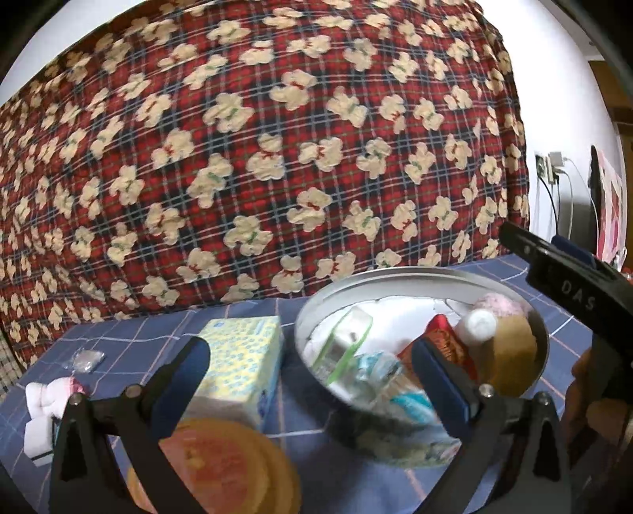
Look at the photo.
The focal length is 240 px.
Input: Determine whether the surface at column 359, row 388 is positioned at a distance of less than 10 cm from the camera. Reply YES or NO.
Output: NO
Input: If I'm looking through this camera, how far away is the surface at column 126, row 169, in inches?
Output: It's 11.7 in away.
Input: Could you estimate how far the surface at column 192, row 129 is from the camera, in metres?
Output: Approximately 0.303 m.
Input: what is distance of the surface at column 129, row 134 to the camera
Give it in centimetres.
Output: Approximately 27.6 cm.
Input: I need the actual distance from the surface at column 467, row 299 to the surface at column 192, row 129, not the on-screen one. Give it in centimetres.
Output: Looks like 49.3 cm.
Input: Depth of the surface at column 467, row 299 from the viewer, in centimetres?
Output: Roughly 29.8 cm.
